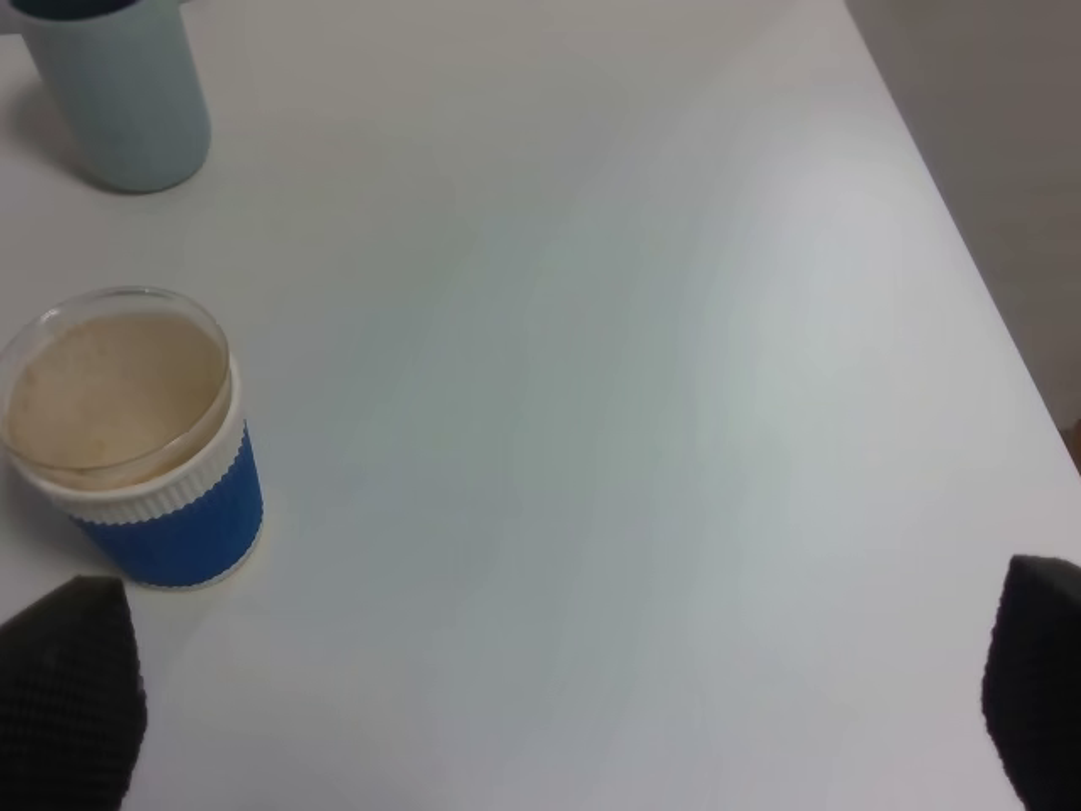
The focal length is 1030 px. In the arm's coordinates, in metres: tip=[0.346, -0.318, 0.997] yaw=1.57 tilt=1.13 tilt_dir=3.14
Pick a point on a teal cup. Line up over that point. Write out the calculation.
Teal cup: at (114, 63)
Spot straight below the gripper: below the image
Error right in the image: about -0.175 m
Error up in the image: about 0.349 m
Image right, in the arm's axes = (cos(yaw), sin(yaw)) = (cos(1.57), sin(1.57)) = (0.001, 1.000)
Image up, in the arm's axes = (-sin(yaw), cos(yaw)) = (-1.000, 0.001)
Move = error right * image right + error up * image up = -0.175 * (0.001, 1.000) + 0.349 * (-1.000, 0.001) = (-0.349, -0.175) m
Target = tip + move = (0.346, -0.318) + (-0.349, -0.175) = (-0.003, -0.493) m
Length of the move = sqrt((-0.349)^2 + (-0.175)^2) = 0.390 m
Lined up already (within 0.02 m)? 0.390 >= 0.02, so no
